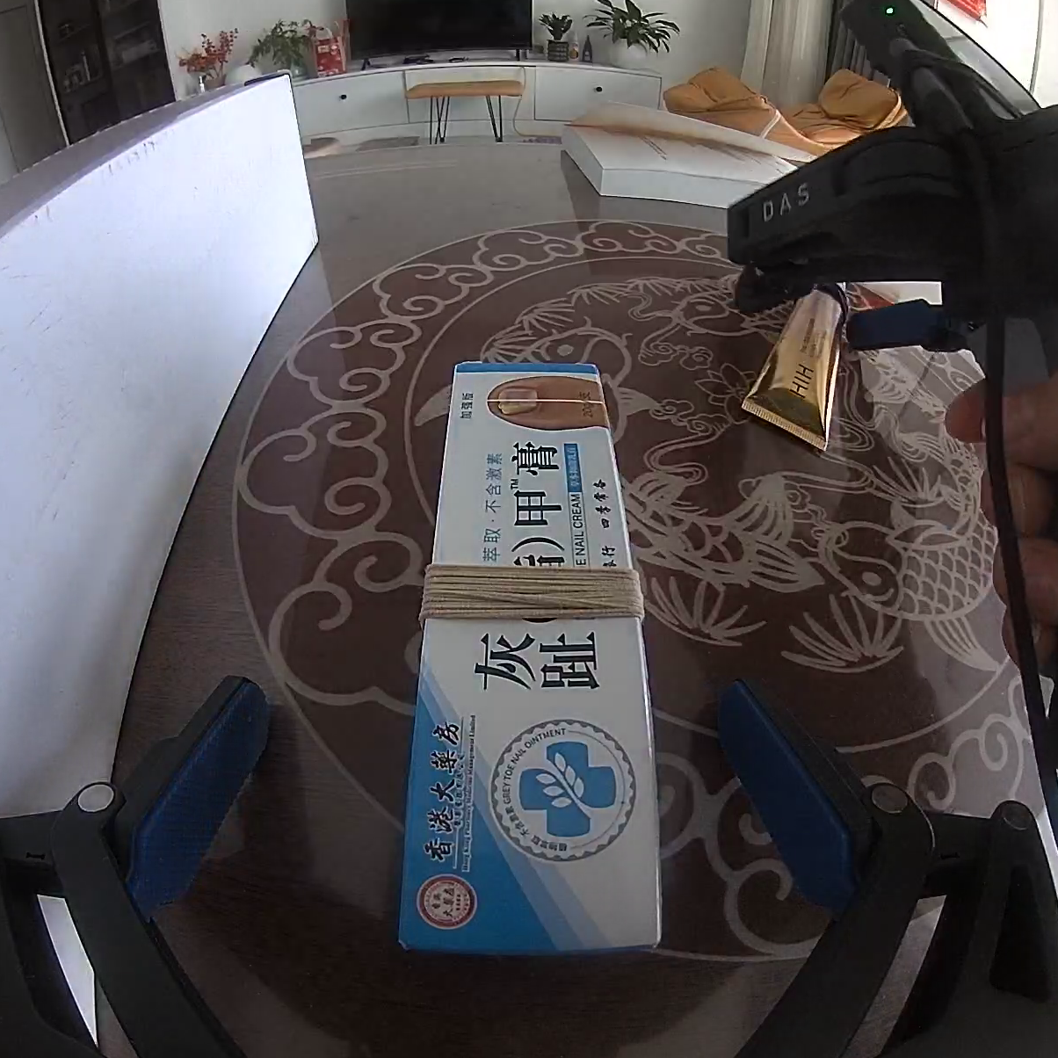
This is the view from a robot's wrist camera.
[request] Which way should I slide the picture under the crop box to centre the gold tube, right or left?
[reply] Left
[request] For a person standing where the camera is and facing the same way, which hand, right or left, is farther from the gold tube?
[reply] Left
